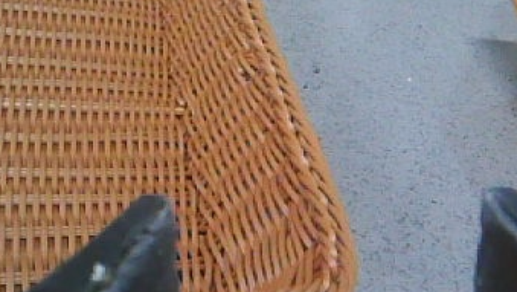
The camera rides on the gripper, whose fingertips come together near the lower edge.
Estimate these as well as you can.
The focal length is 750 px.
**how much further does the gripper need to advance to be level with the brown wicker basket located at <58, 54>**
28.9 centimetres

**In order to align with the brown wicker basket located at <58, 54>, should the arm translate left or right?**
Left

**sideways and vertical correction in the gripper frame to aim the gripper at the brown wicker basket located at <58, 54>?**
14.0 centimetres left, 6.5 centimetres down

